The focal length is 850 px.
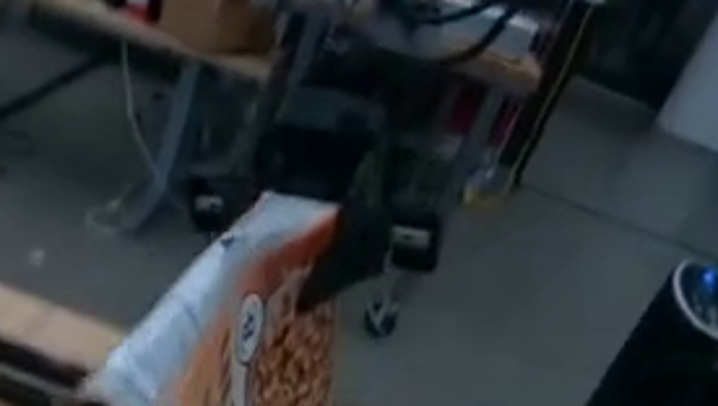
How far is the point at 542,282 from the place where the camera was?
399.8 cm

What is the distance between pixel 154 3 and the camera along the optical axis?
2.94 metres

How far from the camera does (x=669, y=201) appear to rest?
5.53 m

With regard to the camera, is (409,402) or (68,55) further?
(68,55)

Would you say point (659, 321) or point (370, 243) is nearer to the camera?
point (370, 243)

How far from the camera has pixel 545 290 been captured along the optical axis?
390.2 cm

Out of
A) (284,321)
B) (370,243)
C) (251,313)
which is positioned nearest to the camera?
(251,313)

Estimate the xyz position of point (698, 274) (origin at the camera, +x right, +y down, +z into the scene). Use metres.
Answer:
(0.540, 0.119, 1.416)

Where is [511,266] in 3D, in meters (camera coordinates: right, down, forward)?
(0.698, 0.306, 4.023)

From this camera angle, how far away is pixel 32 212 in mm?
2972

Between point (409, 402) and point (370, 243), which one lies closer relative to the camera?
point (370, 243)

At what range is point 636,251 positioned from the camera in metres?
4.88

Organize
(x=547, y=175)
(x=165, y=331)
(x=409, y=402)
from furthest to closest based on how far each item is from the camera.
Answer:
(x=547, y=175)
(x=409, y=402)
(x=165, y=331)

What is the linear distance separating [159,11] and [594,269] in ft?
8.40

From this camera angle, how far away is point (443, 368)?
294.2 cm

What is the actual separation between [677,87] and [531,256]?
2304 millimetres

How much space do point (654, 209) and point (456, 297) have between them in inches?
94.76

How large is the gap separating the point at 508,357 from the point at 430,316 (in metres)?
0.33

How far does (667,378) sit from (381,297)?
1830 mm

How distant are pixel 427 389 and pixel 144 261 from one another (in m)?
1.08

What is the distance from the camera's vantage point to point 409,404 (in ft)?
8.72

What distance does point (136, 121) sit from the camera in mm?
4049

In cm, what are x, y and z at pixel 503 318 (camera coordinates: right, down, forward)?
(57.7, 47.4, 346.9)
